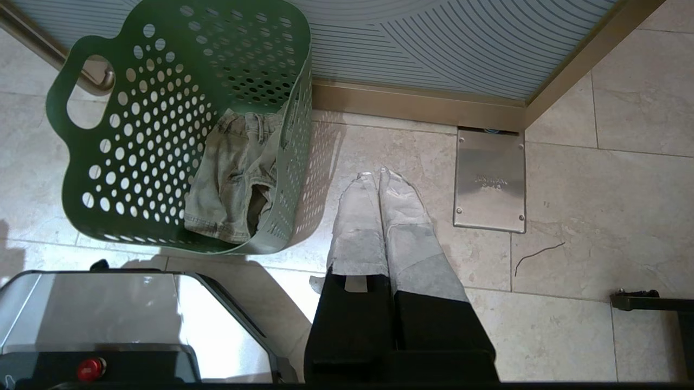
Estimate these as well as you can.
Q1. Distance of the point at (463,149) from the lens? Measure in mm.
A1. 789mm, roughly.

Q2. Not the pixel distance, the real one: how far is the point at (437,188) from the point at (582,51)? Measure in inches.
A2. Looks like 14.0in.

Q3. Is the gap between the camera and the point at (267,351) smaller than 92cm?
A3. Yep.

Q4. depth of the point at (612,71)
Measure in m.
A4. About 0.845m from the camera.

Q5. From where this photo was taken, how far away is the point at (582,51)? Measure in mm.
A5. Close to 510mm.

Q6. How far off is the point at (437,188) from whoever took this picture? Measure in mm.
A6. I'd estimate 769mm.

